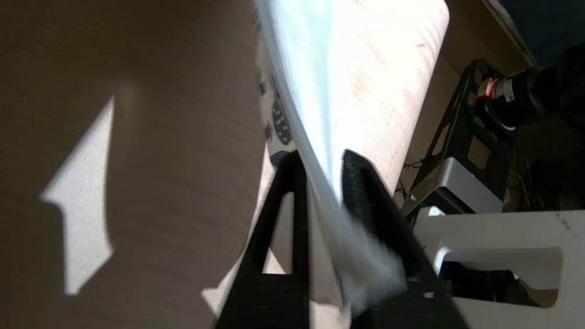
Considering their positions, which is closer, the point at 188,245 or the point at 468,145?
the point at 188,245

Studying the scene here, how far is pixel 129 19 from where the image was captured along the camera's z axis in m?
0.197

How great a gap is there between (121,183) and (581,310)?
36.7 centimetres

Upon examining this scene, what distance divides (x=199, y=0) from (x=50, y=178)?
127 mm

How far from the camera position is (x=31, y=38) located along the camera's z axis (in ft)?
0.560

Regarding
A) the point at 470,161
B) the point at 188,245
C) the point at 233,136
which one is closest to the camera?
the point at 188,245

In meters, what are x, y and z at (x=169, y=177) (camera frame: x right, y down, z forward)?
(-0.064, 0.007, 0.197)

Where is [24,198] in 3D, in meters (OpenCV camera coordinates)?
(-0.114, 0.015, 0.160)

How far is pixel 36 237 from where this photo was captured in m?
0.160

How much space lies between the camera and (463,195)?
0.558 meters

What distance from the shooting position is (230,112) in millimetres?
223

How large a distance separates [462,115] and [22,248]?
2.001 ft

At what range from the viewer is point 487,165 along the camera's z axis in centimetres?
62.8

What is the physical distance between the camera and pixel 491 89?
62.3cm

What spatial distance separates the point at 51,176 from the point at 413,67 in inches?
11.13

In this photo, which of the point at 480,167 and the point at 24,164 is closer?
the point at 24,164

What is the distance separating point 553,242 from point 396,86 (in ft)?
0.737

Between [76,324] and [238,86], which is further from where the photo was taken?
[238,86]

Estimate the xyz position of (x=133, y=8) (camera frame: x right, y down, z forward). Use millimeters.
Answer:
(-83, -82, 199)

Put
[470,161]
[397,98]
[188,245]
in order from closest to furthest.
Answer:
[188,245]
[397,98]
[470,161]

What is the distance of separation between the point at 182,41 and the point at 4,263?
136 mm

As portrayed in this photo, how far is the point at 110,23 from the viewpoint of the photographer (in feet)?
0.628

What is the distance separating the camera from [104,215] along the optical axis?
0.579 ft
